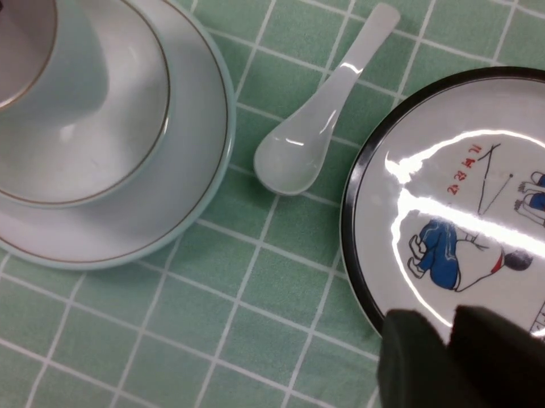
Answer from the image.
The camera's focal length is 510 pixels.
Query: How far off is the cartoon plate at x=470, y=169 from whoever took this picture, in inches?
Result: 12.7
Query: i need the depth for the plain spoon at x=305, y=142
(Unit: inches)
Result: 12.4
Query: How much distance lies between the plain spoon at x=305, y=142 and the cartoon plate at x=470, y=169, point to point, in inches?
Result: 4.0
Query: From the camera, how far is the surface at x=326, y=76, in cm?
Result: 33.4
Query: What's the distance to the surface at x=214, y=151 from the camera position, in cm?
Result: 31.4
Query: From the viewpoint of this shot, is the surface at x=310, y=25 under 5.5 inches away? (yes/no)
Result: No
